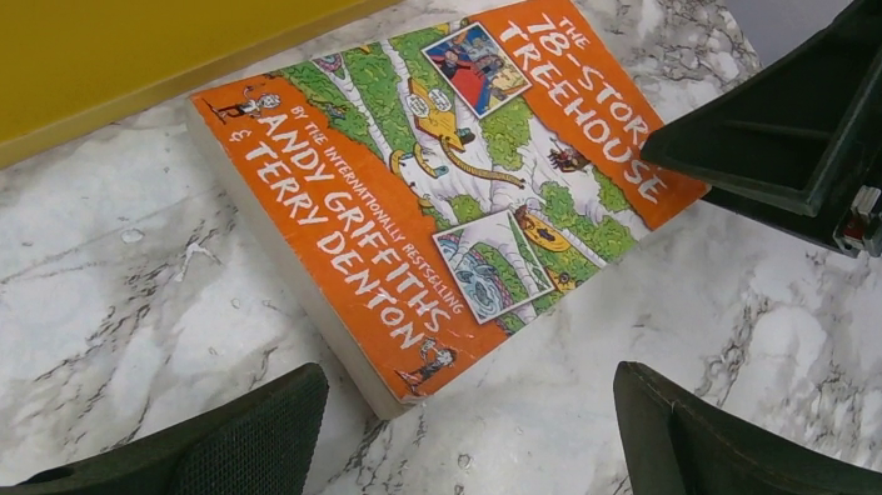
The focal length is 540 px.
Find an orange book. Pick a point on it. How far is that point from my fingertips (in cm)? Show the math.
Where the fingertips would meet: pixel (468, 374), depth: about 14.9 cm
Orange book: pixel (441, 184), depth: about 21.2 cm
Forward = object depth - fingertip depth = 21.2 - 14.9 = 6.3 cm
Right of the fingertips: about -1.4 cm
Down from the fingertips: about -6.6 cm
Straight-line distance = sqrt(forward^2 + right^2 + down^2) = sqrt(6.3^2 + (-1.4)^2 + (-6.6)^2) = 9.2 cm
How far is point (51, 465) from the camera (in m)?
0.159
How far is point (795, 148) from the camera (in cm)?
20.1
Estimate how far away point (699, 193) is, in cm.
27.3
